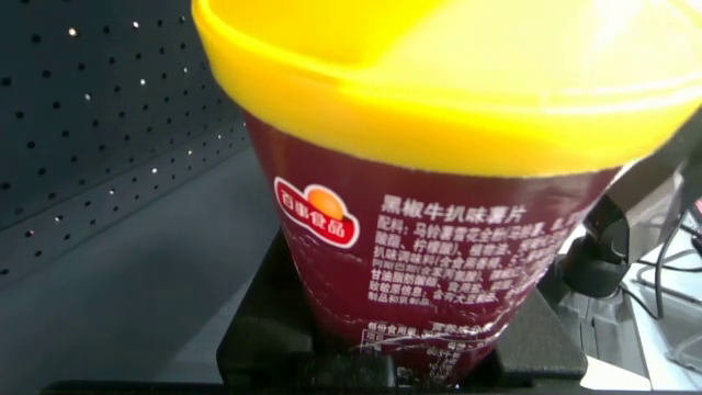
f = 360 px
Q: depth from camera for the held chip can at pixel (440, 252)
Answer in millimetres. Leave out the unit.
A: 47
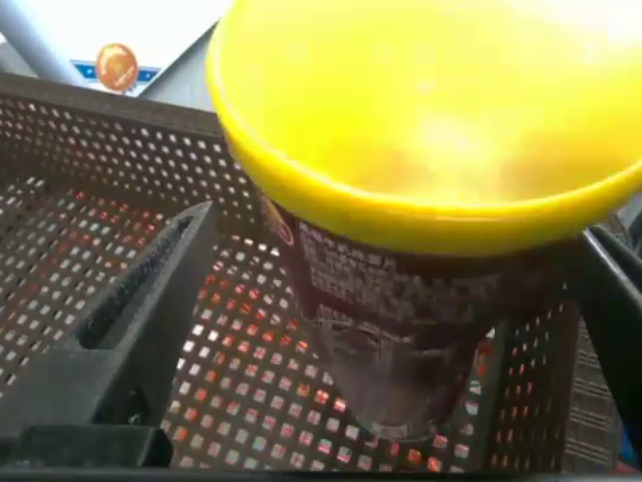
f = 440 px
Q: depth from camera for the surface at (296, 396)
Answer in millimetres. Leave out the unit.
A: 258
